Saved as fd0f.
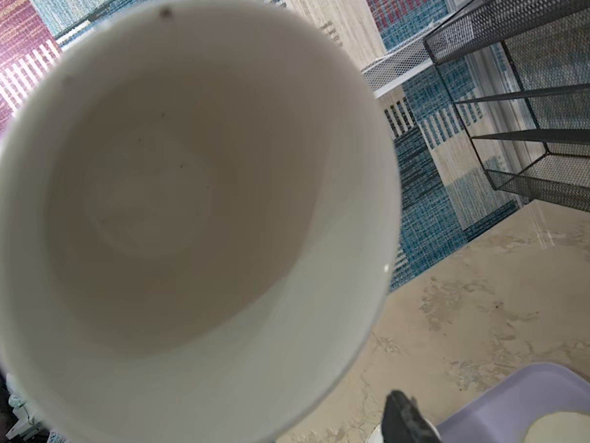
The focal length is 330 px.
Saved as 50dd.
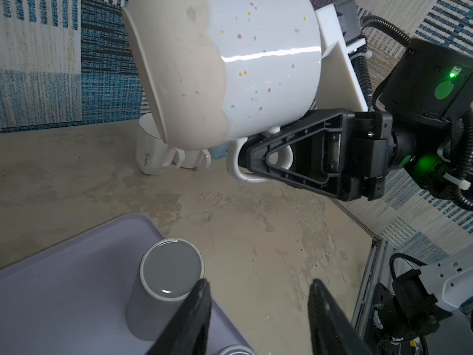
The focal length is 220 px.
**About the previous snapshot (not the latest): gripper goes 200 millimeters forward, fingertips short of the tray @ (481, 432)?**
No.

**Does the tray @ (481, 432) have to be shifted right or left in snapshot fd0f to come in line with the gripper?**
Left.

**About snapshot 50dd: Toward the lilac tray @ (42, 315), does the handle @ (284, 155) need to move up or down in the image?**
Down.

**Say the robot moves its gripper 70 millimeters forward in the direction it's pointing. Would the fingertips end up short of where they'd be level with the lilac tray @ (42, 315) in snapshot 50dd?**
Yes.

